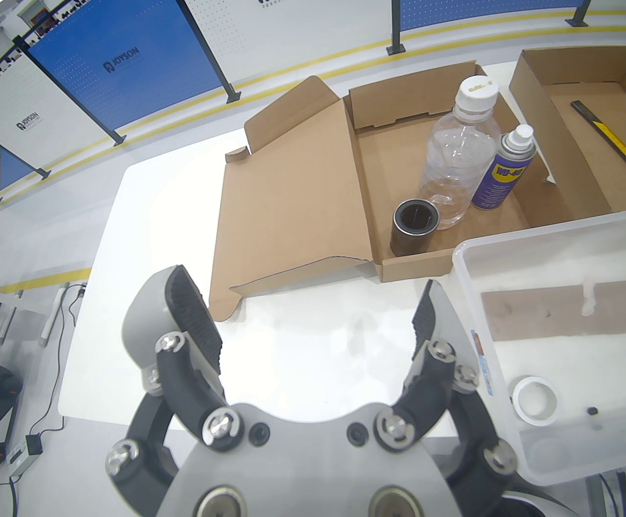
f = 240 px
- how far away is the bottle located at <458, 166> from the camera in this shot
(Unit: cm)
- That's 21.8 centimeters.
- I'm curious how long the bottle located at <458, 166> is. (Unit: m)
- Looks like 0.126 meters.
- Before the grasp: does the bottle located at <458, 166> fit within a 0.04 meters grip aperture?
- no
